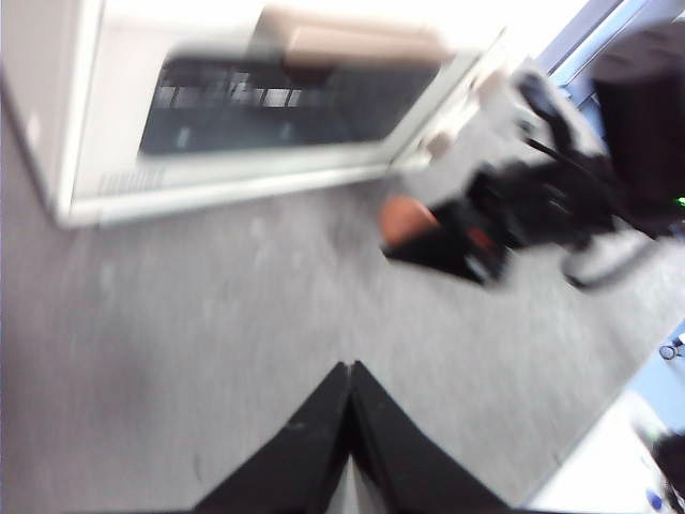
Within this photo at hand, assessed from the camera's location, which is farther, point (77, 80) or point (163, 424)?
point (163, 424)

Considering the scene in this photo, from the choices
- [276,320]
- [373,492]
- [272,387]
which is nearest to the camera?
[373,492]

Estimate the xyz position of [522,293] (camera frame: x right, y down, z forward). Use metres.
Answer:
(0.197, 0.041, 0.557)

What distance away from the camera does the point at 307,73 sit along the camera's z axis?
0.314 metres

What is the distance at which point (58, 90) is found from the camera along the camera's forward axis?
0.247m

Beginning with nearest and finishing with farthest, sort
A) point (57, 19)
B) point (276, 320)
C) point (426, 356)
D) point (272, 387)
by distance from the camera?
point (57, 19) → point (272, 387) → point (276, 320) → point (426, 356)

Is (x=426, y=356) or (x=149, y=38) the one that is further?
(x=426, y=356)

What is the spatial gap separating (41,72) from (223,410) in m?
0.226

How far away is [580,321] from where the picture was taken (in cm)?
58.6

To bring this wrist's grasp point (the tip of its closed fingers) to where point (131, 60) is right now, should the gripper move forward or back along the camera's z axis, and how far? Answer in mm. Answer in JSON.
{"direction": "forward", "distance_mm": 112}

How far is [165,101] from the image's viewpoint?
0.884 ft

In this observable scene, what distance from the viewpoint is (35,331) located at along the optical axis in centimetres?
29.1

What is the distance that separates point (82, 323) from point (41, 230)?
0.236 ft

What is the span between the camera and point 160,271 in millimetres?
351

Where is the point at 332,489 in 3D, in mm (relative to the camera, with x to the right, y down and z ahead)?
(-4, 44, 93)

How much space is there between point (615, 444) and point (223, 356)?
0.406 m

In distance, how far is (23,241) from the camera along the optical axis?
0.314m

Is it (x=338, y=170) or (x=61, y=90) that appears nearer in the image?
(x=61, y=90)

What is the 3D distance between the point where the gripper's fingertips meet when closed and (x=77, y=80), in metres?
0.204

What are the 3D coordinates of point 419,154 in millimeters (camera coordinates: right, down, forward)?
(71, -107, 504)

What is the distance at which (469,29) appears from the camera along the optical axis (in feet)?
1.158

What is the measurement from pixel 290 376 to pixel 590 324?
40.9 centimetres

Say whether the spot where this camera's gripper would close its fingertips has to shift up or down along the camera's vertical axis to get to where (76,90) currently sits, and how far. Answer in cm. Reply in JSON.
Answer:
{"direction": "up", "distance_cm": 11.0}

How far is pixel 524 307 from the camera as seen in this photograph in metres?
0.546

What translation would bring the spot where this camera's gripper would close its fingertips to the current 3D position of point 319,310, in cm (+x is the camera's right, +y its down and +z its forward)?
(-2.7, 1.4, 28.0)

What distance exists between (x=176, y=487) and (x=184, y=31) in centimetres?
24.9

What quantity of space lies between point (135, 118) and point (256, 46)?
0.254 feet
